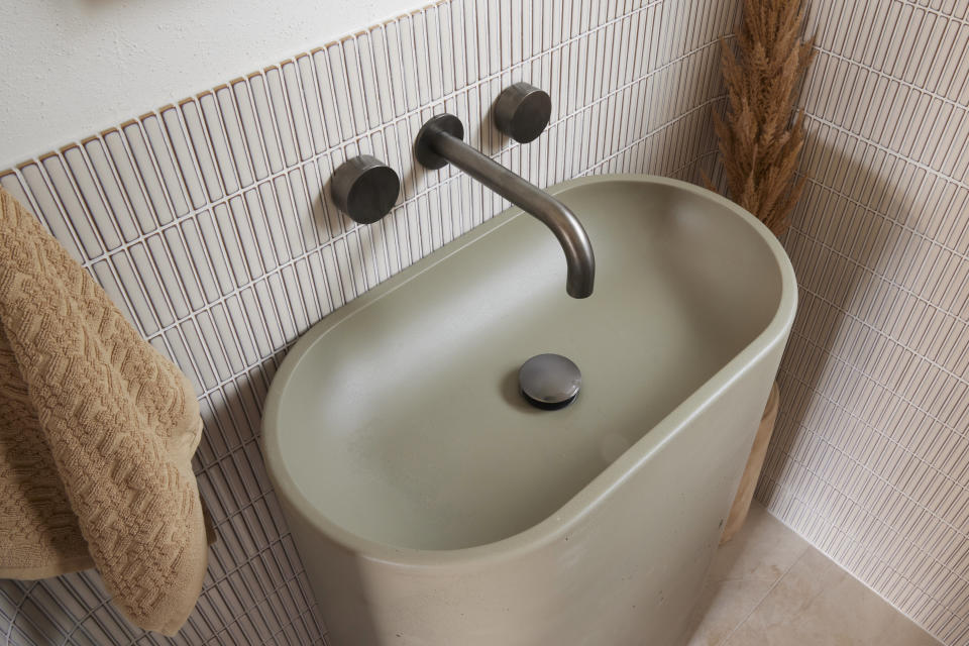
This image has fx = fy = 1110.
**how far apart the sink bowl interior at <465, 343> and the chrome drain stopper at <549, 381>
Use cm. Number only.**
9.6

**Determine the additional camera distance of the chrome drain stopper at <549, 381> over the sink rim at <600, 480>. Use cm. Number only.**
17.7

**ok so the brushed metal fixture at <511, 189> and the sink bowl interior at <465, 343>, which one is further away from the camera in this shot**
sink bowl interior

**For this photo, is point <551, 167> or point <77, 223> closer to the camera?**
point <77, 223>

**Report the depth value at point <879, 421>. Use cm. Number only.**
141.5

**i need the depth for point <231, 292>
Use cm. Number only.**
97.4

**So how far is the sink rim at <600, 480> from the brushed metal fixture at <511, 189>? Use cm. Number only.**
25.9

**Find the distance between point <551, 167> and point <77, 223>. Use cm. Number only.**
51.1

